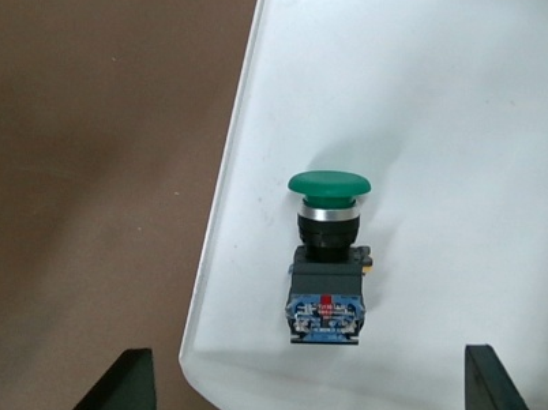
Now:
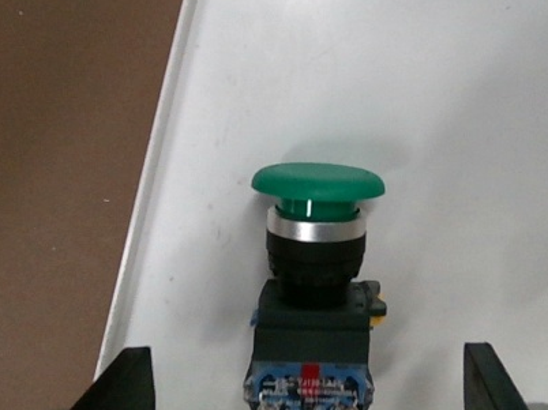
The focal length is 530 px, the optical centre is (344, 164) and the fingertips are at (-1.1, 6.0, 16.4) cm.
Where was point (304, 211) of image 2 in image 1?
[320, 203]
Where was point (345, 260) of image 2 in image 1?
[347, 232]
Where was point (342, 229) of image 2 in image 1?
[344, 213]
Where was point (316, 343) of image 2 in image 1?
[329, 283]
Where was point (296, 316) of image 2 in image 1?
[317, 267]
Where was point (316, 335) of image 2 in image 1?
[329, 278]
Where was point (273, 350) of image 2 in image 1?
[303, 287]
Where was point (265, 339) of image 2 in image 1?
[298, 281]
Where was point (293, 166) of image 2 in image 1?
[313, 174]
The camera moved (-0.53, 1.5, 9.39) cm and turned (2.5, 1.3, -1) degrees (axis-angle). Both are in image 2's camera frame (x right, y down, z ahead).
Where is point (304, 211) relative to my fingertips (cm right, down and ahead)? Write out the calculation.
In image 1: (320, 203)
Lens distortion: small
With the camera's turn undone = (320, 203) rotated by (-2.5, -1.3, 1) degrees = (307, 226)
Shift in y = 226 − 211 = 15 px
Pixels from centre = 226 − 164 = 62 px
Depth = (focal length × move down − pixels from centre × move ahead) ÷ shift = (530 × 1.5 − 62 × 9.39) ÷ 15 = (795 − 582.18) ÷ 15 = 212.82 ÷ 15 = 14.2 cm
Right of the camera = (x − centre x) × depth ÷ focal length = (304 − 344) × 14.2 ÷ 530 = -1.1 cm
Down from the camera = (y − centre y) × depth ÷ focal length = (211 − 164) × 14.2 ÷ 530 = 1.3 cm
Offset = (right, down, depth) − fingertips = (-1.1, 1.3, 14.2) − (-1.1, 6.0, 16.4) = (0.0, -4.7, -2.2) cm
If I closed now, would that point be between the fingertips? no
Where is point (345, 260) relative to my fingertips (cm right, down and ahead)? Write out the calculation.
In image 1: (347, 232)
Lens distortion: small, but the point shifts too little to triangulate reliably
Depth by eye ≈ 15.1 cm
Right of the camera = (x − centre x) × depth ÷ focal length = (345 − 344) × 15.1 ÷ 530 = 0.0 cm
Down from the camera = (y − centre y) × depth ÷ focal length = (260 − 164) × 15.1 ÷ 530 = 2.7 cm
Offset = (right, down, depth) − fingertips = (0.0, 2.7, 15.1) − (-1.1, 6.0, 16.4) = (1.1, -3.3, -1.3) cm
If I closed now, would that point be between the fingertips? no
